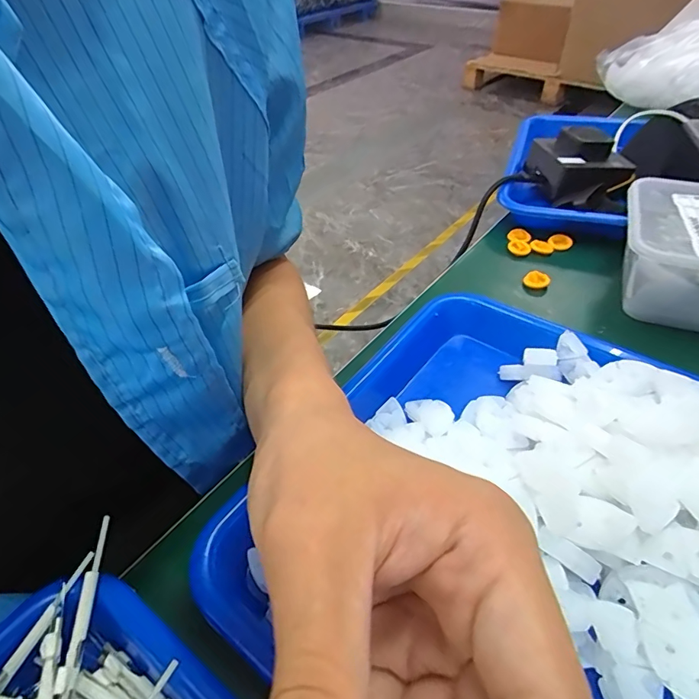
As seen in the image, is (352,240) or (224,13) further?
(352,240)

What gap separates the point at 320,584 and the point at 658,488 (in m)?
0.16

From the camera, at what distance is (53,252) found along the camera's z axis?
0.13 m

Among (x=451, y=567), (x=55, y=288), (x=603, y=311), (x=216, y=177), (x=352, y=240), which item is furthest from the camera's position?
(x=352, y=240)

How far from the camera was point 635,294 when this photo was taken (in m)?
0.33

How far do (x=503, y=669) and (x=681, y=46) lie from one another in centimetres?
76.7

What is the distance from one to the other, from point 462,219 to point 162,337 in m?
1.75

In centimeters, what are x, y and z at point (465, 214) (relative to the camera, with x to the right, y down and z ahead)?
(44.9, -52.3, 177.5)

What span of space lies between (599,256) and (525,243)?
0.06 meters

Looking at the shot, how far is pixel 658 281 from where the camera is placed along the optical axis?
309 mm

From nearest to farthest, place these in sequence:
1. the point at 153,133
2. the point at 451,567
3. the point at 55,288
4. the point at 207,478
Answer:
the point at 451,567, the point at 55,288, the point at 153,133, the point at 207,478

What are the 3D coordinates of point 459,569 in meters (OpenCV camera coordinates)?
(0.026, 0.053, 0.110)

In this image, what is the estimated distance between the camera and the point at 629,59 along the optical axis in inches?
22.56

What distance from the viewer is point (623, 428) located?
8.11 inches

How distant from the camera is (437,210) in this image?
1825mm

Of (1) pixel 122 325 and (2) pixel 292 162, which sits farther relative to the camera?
(2) pixel 292 162

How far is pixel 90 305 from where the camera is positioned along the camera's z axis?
13.8 cm

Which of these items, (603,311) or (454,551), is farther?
(603,311)

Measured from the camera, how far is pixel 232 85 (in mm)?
195

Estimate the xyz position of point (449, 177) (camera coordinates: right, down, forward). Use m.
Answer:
(0.422, -0.723, 1.923)

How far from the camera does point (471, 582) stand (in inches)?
4.18

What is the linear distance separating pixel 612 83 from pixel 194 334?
2.348 ft

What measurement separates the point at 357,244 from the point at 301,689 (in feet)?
5.33
